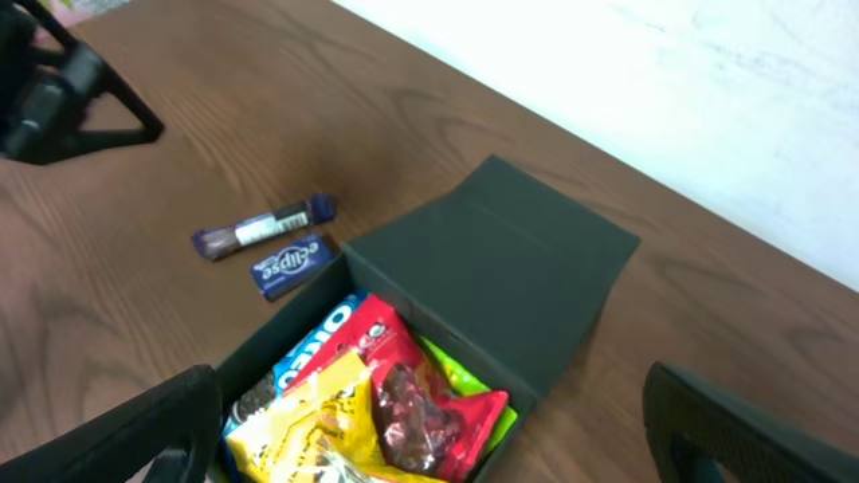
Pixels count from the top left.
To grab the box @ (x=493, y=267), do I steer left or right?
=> Right
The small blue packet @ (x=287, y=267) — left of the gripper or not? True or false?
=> True
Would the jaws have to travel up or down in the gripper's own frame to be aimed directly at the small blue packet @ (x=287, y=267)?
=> Down
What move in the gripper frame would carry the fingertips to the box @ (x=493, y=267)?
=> Right: 6.3 centimetres, then down: 12.9 centimetres, then forward: 30.0 centimetres
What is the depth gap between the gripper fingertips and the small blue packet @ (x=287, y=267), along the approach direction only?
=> 30.8 centimetres
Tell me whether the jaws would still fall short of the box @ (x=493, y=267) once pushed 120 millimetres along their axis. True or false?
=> True
